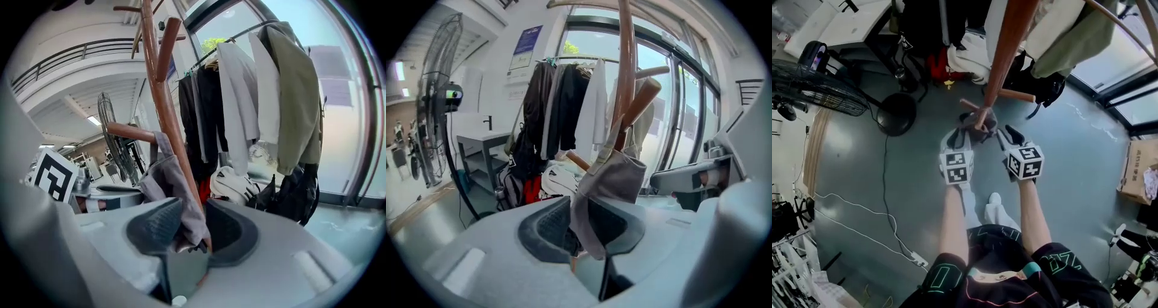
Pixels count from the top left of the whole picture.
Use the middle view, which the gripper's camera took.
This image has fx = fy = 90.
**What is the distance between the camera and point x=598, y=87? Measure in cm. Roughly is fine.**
45 cm

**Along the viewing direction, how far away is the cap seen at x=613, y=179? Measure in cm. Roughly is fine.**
11 cm

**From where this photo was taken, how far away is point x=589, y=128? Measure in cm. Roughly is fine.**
51 cm

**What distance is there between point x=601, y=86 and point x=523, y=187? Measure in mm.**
1070 mm

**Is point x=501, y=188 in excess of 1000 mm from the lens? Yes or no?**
no

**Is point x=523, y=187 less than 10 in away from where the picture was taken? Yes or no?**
no

